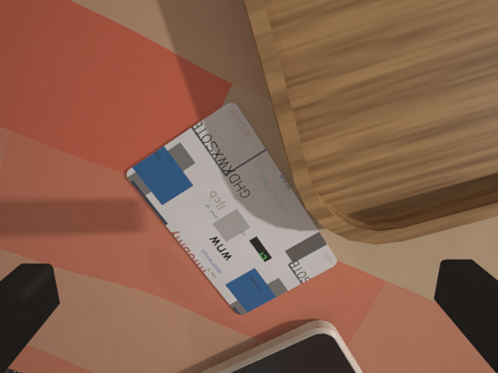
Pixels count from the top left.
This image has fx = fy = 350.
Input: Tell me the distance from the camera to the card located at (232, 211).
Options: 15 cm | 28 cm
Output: 15 cm
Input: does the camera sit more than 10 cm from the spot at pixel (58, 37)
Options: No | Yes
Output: Yes
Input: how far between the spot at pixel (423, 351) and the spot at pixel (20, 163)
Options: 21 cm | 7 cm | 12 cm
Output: 21 cm
